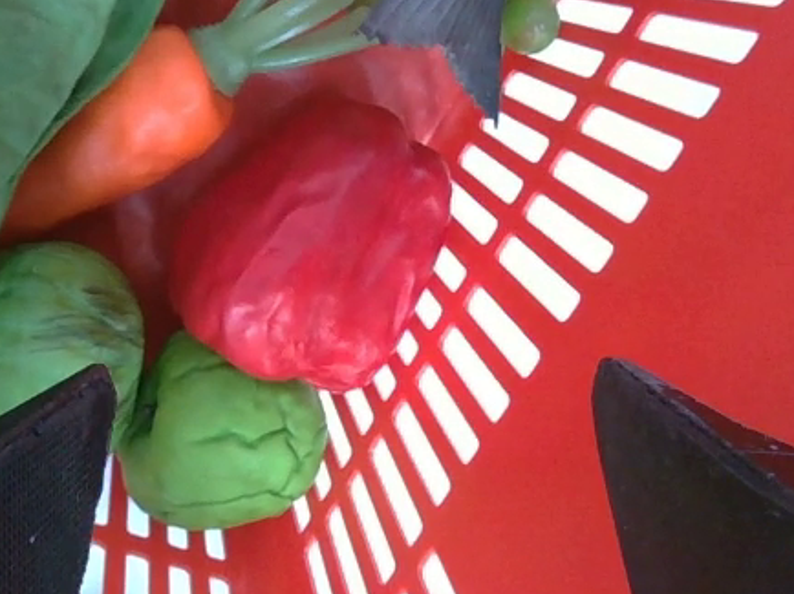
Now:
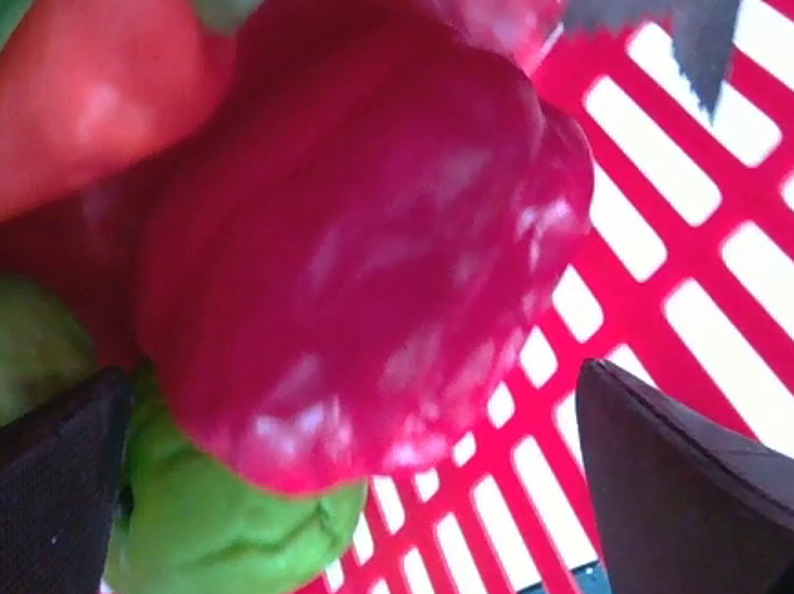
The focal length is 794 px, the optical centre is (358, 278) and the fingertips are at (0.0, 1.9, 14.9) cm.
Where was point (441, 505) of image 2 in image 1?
[376, 434]
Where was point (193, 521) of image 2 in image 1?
[195, 408]
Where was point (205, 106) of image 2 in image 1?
[213, 135]
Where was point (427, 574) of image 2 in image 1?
[372, 506]
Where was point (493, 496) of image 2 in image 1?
[413, 425]
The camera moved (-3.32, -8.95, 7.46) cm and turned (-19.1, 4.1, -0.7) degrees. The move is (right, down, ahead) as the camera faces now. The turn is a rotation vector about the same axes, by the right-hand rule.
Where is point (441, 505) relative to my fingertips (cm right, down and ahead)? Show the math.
Match in image 1: (376, 434)
Lens distortion: small
Without the rotation = (376, 434) rotated by (19.1, -4.1, 0.7) degrees = (318, 166)
Parallax in y = 166 − 505 = -339 px
Pixels from centre = 166 − 278 = -112 px
Depth = (focal length × move down − pixels from centre × move ahead) / parallax = (794 × (-8.95) − (-112) × 7.46) / (-339) = (-7106.3 − (-835.52)) / (-339) = -6270.78 / (-339) = 18.5 cm
Right of the camera = (x − centre x) × depth / focal length = (441 − 358) × 18.5 / 794 = 1.9 cm
Down from the camera = (y − centre y) × depth / focal length = (505 − 278) × 18.5 / 794 = 5.3 cm
Offset = (right, down, depth) − fingertips = (1.9, 5.3, 18.5) − (0.0, 1.9, 14.9) = (1.9, 3.4, 3.6) cm
Between the fingers? no
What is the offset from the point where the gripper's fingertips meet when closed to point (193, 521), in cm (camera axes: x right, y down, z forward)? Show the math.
Match in image 1: (195, 408)
Lens distortion: small
Without the rotation = (195, 408) rotated by (19.1, -4.1, 0.7) degrees = (134, 138)
Parallax in y = 138 − 521 = -383 px
Pixels from centre = 138 − 278 = -140 px
Depth = (focal length × move down − pixels from centre × move ahead) / parallax = (794 × (-8.95) − (-140) × 7.46) / (-383) = (-7106.3 − (-1044.4)) / (-383) = -6061.9 / (-383) = 15.8 cm
Right of the camera = (x − centre x) × depth / focal length = (193 − 358) × 15.8 / 794 = -3.3 cm
Down from the camera = (y − centre y) × depth / focal length = (521 − 278) × 15.8 / 794 = 4.8 cm
Offset = (right, down, depth) − fingertips = (-3.3, 4.8, 15.8) − (0.0, 1.9, 14.9) = (-3.3, 2.9, 0.9) cm
Between the fingers? no
